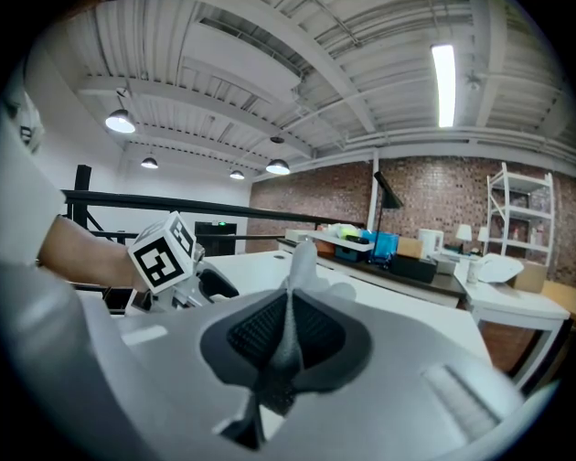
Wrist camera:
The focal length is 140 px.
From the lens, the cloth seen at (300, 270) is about 0.4 feet away.
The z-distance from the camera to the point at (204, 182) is 15.2 feet.
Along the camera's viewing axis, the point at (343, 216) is 9.8 feet out.
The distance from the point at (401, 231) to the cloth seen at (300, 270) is 9.3 feet.
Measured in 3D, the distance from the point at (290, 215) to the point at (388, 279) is 3.1 feet.
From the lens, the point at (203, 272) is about 0.7 feet away.
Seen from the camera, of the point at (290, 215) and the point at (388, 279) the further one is the point at (290, 215).
